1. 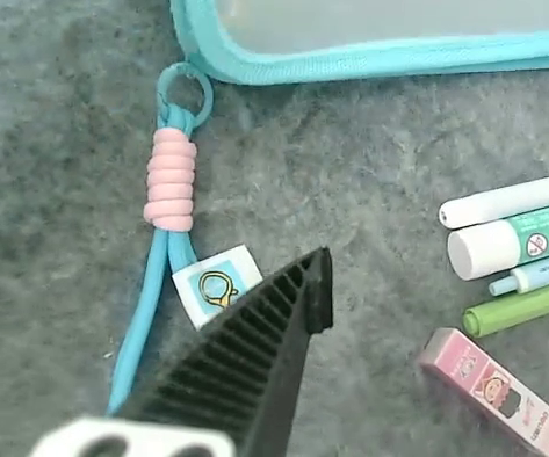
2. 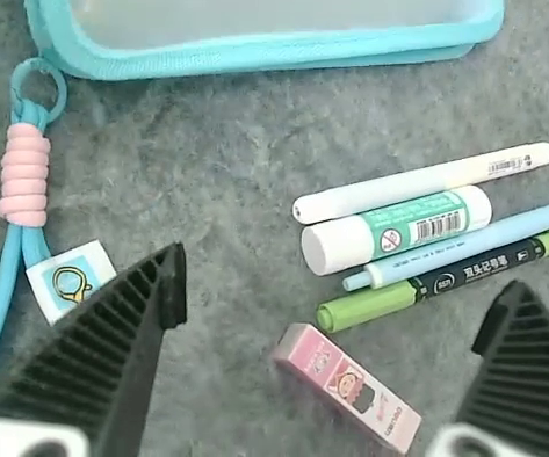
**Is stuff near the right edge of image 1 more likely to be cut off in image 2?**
no

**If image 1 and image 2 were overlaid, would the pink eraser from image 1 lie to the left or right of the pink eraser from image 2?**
right

